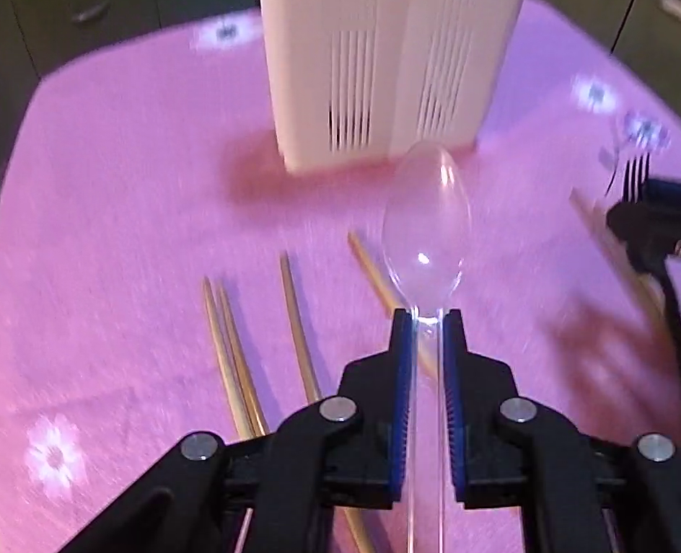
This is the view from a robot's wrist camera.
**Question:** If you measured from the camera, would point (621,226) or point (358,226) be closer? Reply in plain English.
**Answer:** Looks like point (621,226).

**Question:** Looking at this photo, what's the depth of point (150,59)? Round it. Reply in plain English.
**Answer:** Roughly 35 cm.

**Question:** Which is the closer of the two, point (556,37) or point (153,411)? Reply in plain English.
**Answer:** Closer: point (153,411)

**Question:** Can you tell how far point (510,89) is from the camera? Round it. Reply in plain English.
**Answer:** Point (510,89) sits about 32 cm away.

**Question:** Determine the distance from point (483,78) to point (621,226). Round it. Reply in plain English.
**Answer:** 13 cm

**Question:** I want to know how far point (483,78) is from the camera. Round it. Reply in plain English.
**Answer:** Point (483,78) sits about 23 cm away.

